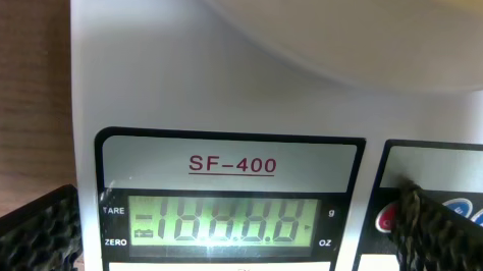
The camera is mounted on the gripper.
<question>How far sideways, vertically and forward or back is the red button seen at [387, 214] from the tool tip?</question>
<answer>right 4.2 centimetres, down 0.1 centimetres and back 0.0 centimetres</answer>
<question>With depth held fixed, what translation aligns the gripper with the scale seen at [245, 156]?</question>
<answer>right 0.1 centimetres and up 2.1 centimetres</answer>
<question>Robot, is the display seen at [174, 221] under 0.9 centimetres from your finger tips?</question>
<answer>nope</answer>
